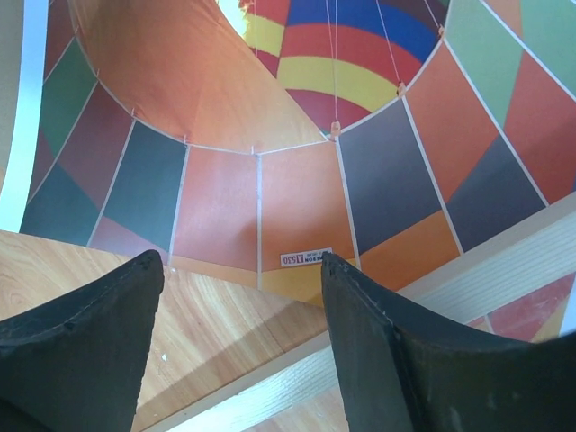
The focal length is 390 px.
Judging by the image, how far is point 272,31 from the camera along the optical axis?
17.3cm

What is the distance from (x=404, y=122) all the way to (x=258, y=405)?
0.434ft

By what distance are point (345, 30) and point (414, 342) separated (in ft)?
0.47

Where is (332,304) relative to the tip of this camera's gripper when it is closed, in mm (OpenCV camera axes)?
(33, 14, -11)

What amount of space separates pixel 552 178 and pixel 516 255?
47 millimetres

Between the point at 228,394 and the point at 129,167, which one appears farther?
the point at 129,167

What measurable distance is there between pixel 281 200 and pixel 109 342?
104mm

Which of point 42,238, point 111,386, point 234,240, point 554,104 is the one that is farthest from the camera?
point 42,238

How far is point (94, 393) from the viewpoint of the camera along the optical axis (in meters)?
0.09

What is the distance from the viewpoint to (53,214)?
0.20 m

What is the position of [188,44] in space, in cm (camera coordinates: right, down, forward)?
(-4.8, -8.3, 18.3)

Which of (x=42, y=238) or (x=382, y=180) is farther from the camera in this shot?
(x=42, y=238)

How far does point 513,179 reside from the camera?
15.9 cm

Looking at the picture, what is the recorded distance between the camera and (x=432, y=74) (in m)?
0.16

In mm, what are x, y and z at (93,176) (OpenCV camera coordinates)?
(-106, -21, 201)

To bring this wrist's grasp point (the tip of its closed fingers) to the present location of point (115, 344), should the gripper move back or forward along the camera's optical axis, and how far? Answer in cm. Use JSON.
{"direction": "back", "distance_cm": 5.1}

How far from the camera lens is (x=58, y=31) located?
19.8 centimetres

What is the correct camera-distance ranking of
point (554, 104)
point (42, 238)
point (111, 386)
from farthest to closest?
point (42, 238)
point (554, 104)
point (111, 386)

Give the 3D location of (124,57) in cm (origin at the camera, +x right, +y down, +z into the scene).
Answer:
(-8.4, -8.2, 19.1)

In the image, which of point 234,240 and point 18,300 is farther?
point 18,300

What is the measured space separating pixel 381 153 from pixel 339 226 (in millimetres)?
36

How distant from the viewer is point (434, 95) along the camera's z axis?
0.531 feet

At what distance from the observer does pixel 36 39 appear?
201 millimetres

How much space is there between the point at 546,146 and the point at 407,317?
11.2cm

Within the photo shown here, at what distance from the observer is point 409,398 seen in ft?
0.22

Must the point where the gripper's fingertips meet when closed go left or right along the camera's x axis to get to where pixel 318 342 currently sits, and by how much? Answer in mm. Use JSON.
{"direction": "right", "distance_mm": 29}

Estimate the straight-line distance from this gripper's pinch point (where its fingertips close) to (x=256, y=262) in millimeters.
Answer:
39
